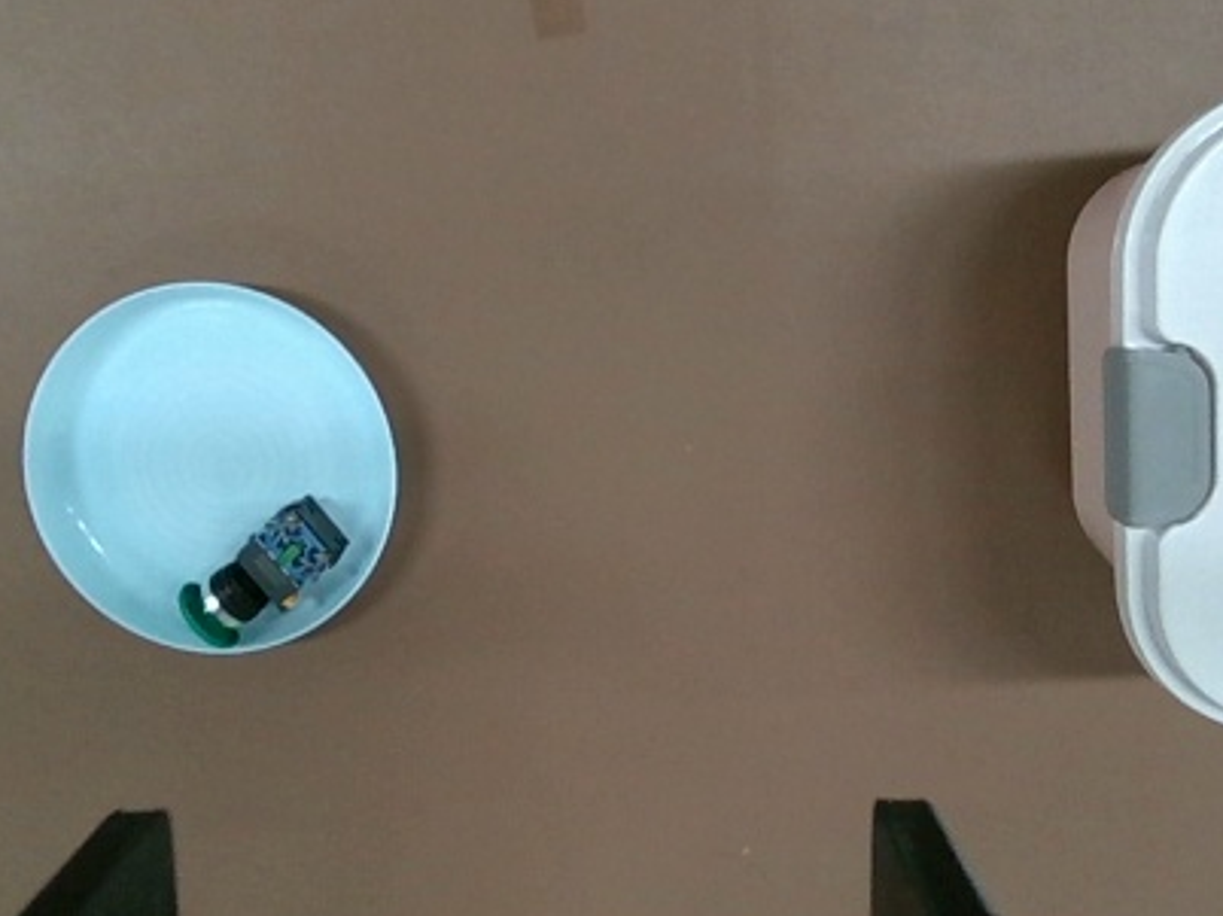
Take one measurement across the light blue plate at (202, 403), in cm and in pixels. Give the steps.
Physical size ≈ 18.2 cm
Opposite edges: (25, 468), (397, 468)
Size in pixels = 397 - 25 = 372 px
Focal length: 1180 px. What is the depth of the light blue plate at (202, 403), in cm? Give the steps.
Depth = focal length · physical size / size in pixels = 1180 · 18.2 / 372 = 57.7 cm
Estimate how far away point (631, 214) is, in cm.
56.2
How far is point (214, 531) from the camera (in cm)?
58.8
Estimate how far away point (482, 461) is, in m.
0.58
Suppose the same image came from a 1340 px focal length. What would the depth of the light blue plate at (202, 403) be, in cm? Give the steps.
Depth = focal length · physical size / size in pixels = 1340 · 18.2 / 372 = 65.6 cm
